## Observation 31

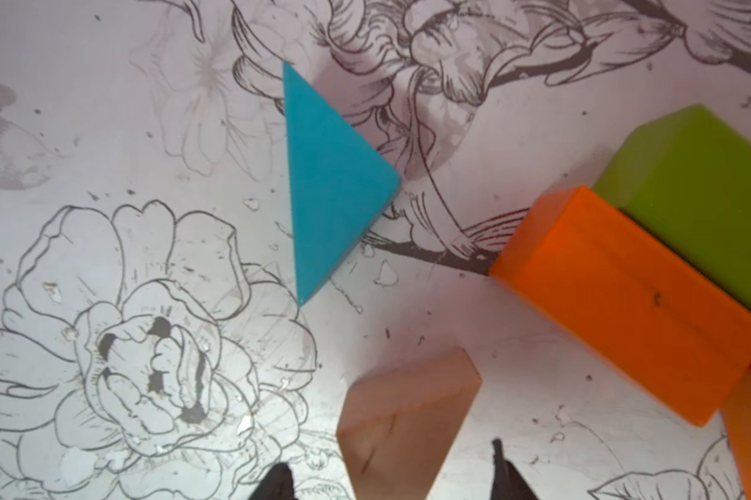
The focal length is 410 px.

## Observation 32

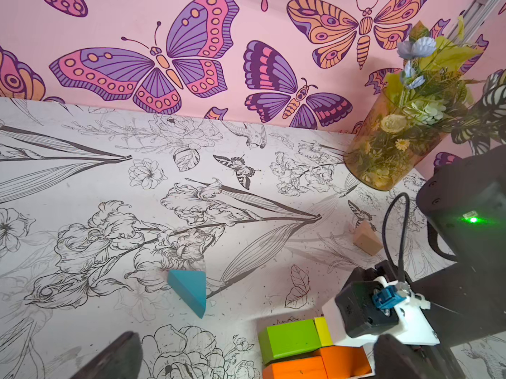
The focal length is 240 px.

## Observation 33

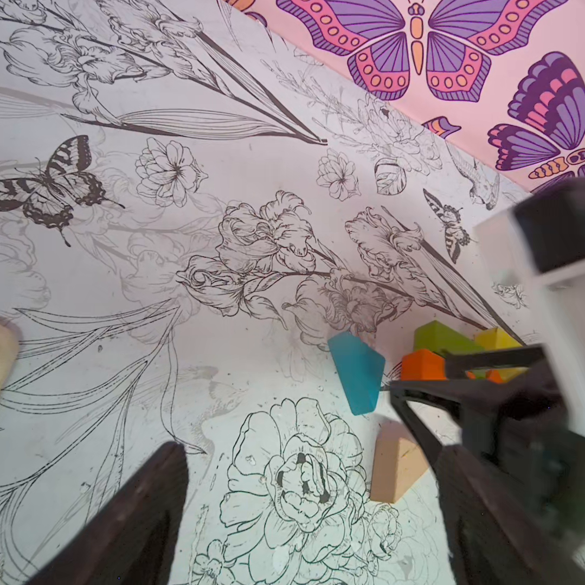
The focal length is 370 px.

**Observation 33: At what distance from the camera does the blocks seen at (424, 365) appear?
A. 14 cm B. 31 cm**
B

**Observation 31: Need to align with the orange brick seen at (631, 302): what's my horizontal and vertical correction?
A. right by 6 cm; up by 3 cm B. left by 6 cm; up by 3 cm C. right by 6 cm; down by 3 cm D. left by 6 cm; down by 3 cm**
A

